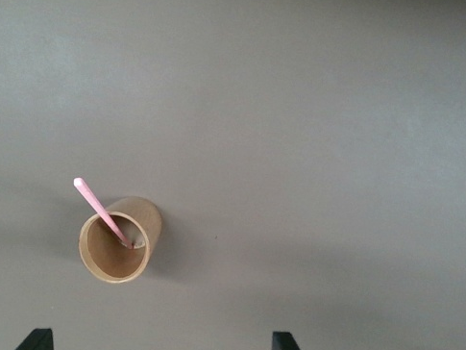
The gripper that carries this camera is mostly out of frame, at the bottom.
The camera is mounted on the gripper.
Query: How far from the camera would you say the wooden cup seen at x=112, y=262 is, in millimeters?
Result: 462mm
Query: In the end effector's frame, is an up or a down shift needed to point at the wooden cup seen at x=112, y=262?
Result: down
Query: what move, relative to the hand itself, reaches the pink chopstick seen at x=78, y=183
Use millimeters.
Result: left: 82mm, then up: 60mm, then forward: 158mm
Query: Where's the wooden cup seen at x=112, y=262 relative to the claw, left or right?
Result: left
